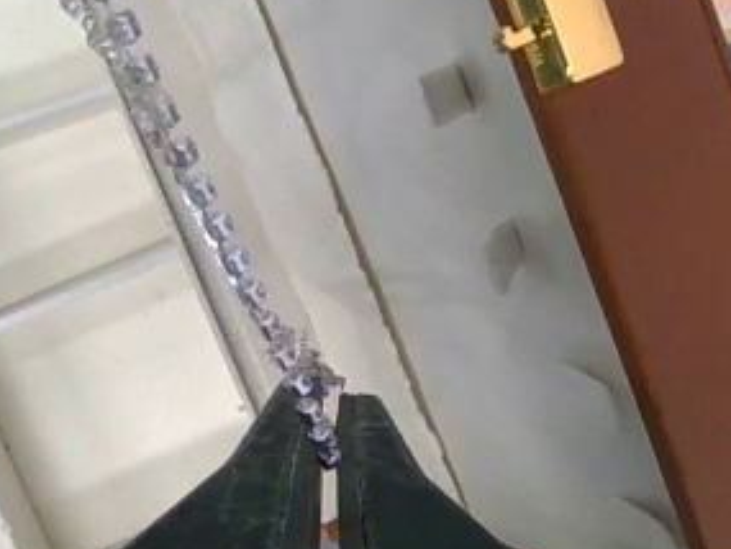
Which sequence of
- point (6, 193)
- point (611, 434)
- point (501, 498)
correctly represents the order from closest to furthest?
point (611, 434)
point (501, 498)
point (6, 193)

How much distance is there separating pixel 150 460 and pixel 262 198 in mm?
110

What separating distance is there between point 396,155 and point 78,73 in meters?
0.162

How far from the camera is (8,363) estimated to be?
1.036 feet

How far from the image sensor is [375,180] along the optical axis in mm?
201

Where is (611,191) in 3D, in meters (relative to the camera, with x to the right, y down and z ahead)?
(0.028, -0.009, 0.115)

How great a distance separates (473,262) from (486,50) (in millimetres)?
46

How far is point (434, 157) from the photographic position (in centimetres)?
16.9

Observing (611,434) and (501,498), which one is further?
(501,498)

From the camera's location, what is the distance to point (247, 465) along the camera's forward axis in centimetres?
10.9

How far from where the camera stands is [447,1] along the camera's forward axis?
14.1 cm

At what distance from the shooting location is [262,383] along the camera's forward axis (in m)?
0.281

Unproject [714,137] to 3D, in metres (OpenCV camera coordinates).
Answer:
(0.040, -0.016, 0.117)

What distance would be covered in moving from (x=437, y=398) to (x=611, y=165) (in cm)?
11.8

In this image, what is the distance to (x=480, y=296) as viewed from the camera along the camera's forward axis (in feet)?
0.578

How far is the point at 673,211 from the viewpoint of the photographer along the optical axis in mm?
117

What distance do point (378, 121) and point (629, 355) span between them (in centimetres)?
8.3

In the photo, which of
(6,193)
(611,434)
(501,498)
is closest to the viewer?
(611,434)

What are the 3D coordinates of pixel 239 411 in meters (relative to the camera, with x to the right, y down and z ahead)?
(-0.041, 0.045, 0.329)

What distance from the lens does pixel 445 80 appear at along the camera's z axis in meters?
0.153

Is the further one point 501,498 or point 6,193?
point 6,193

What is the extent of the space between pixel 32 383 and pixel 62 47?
0.106 m
